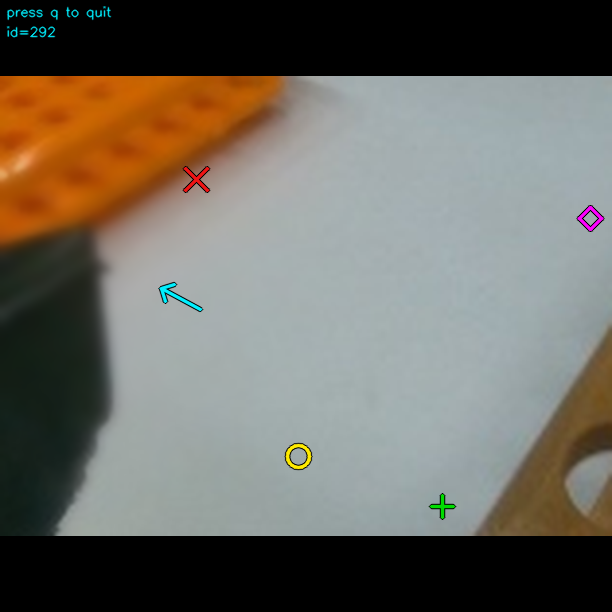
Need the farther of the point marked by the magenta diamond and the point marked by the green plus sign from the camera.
The point marked by the magenta diamond.
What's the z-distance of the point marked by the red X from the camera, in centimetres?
37.4 cm.
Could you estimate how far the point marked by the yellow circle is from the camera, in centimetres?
26.1 cm.
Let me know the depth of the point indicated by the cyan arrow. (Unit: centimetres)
32.5 cm.
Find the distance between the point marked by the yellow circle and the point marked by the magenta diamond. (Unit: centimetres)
14.9 cm.
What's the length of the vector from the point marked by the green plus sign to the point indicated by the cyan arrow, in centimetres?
13.9 cm.
